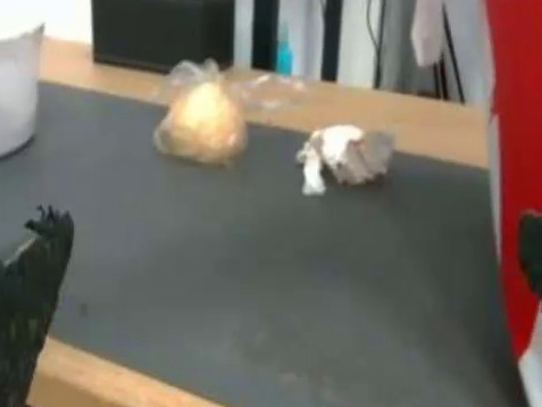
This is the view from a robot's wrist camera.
* **camera-to-mat seen at <224, 276> distance:** 39 centimetres.
* **distance between the mat seen at <224, 276> and the tissue seen at <345, 152>:** 17 centimetres.
* **max dimension of the tissue seen at <345, 152>:** 8 centimetres.
